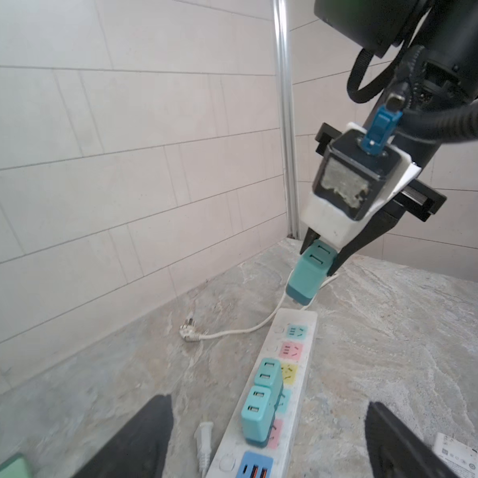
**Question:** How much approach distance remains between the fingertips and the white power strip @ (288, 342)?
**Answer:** About 26.0 cm along the axis.

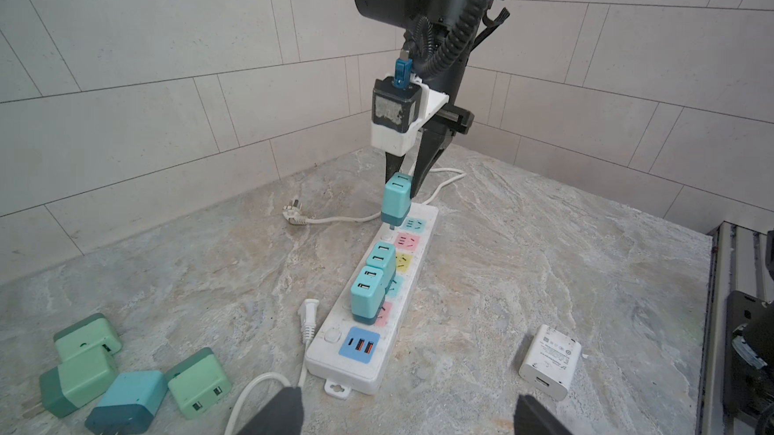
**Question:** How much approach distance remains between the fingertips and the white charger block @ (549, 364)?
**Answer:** About 14.7 cm along the axis.

